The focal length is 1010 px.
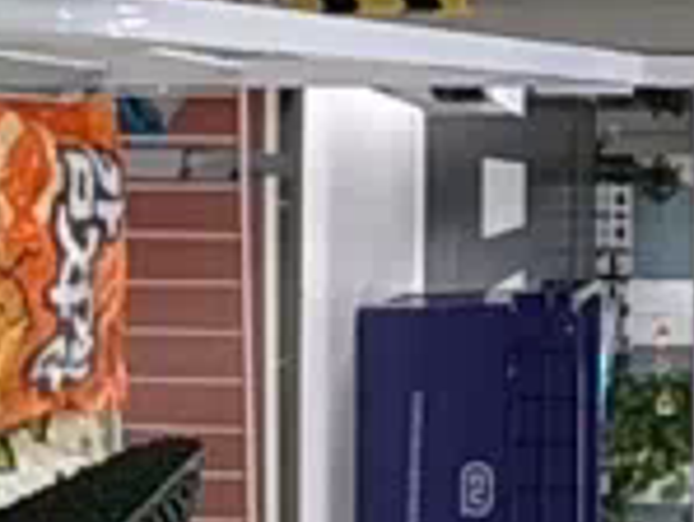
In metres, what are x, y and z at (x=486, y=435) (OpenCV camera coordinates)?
(0.197, 0.245, 1.426)

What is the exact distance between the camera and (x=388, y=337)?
4.866ft

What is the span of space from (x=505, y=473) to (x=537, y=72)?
1066 millimetres

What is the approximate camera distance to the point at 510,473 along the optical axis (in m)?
1.41

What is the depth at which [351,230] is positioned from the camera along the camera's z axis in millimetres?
1510

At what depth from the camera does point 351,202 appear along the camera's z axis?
4.948 ft

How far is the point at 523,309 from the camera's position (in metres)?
1.40

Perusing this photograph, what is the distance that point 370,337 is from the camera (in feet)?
4.91

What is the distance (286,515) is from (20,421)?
933 millimetres

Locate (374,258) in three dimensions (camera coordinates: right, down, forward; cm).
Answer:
(4.8, -0.4, 159.8)

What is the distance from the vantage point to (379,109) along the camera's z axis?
1.61 meters

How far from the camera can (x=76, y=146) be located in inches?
18.24

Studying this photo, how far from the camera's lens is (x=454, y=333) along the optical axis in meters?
1.44

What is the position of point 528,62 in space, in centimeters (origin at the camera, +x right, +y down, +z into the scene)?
(7.7, -8.5, 42.6)

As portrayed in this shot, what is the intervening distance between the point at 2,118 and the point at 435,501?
1.14 meters
